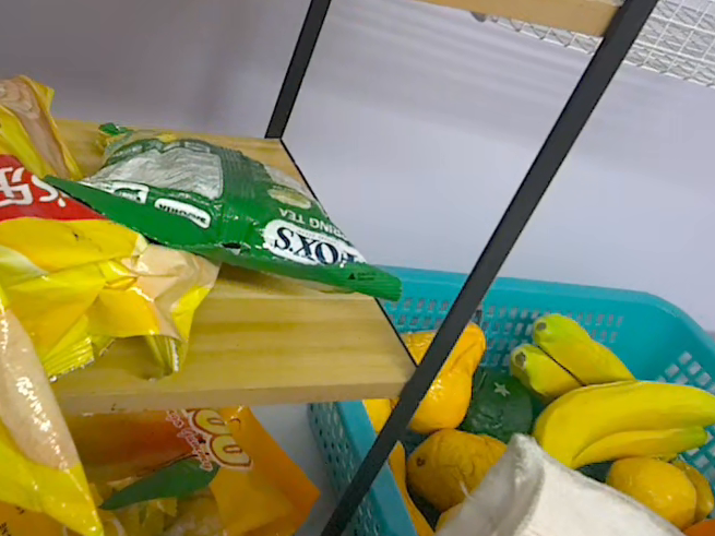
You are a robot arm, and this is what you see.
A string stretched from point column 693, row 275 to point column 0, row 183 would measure 63.9 centimeters.
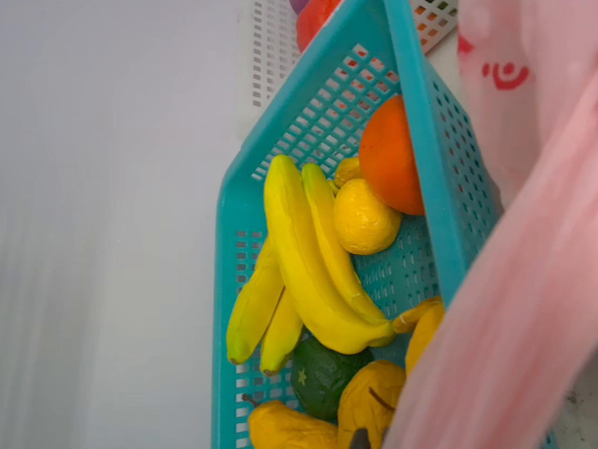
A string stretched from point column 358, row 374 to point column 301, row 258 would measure 9.2 centimeters.
